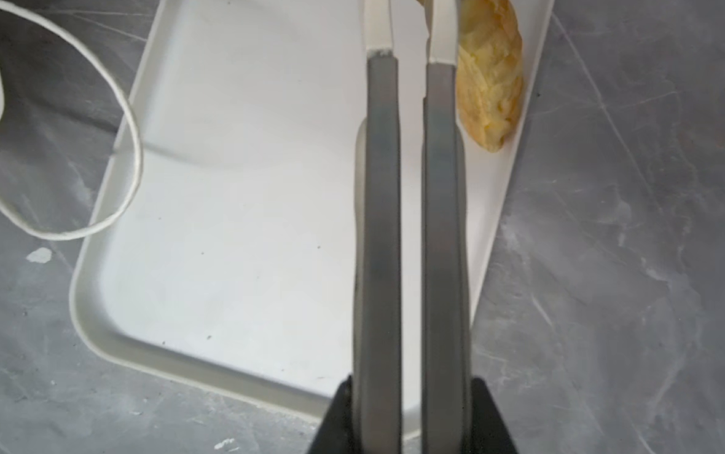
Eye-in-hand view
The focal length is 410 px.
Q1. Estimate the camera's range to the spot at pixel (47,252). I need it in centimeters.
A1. 26.7 cm

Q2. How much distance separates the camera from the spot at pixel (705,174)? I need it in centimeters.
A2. 23.9 cm

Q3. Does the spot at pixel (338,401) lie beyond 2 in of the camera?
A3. Yes

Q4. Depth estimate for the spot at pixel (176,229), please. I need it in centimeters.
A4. 25.8 cm

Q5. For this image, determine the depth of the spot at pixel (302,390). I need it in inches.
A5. 10.4 in

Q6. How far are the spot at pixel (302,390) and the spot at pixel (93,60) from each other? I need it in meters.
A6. 0.220 m

